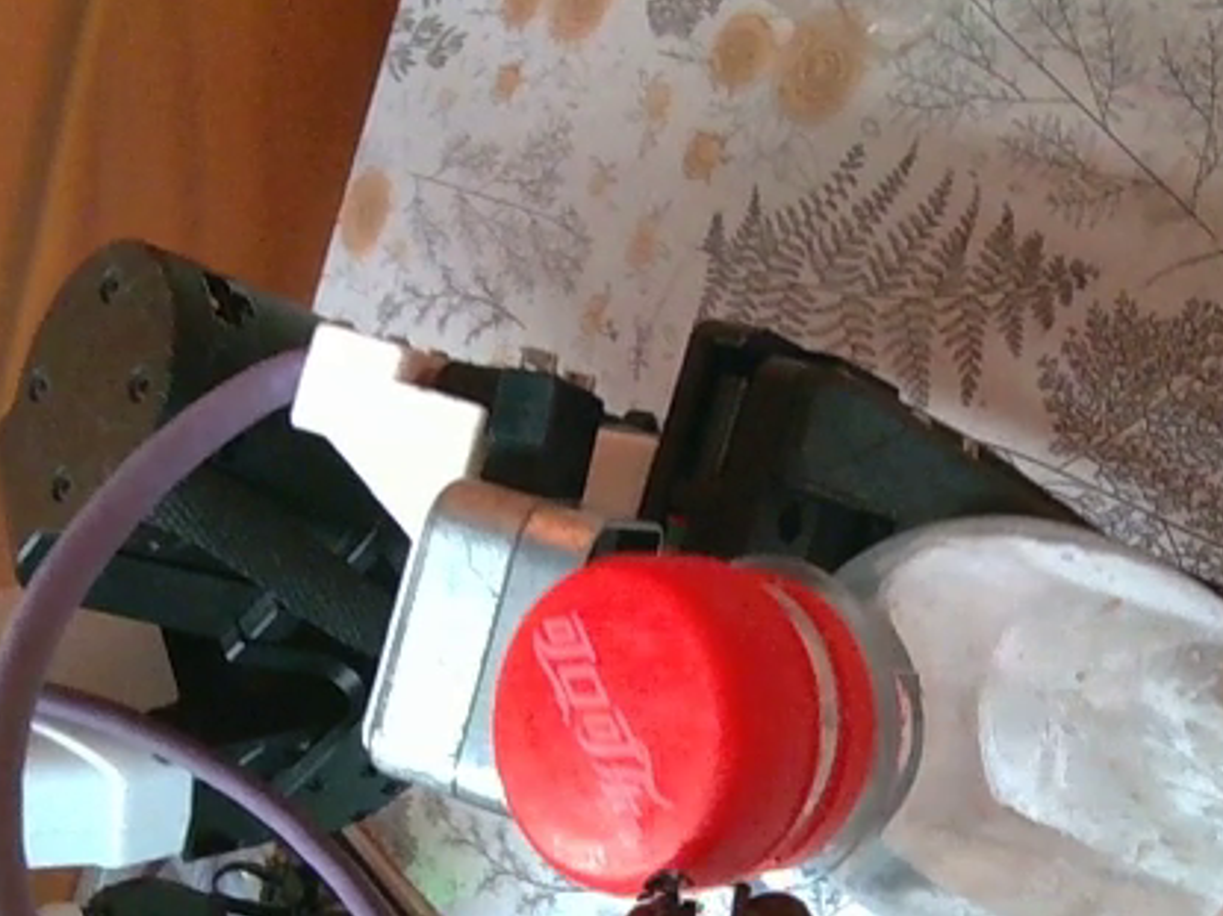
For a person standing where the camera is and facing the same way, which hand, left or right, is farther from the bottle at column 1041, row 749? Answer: left
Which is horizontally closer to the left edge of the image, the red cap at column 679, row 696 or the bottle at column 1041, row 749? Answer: the red cap
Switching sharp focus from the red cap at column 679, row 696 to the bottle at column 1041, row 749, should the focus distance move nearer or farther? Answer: farther
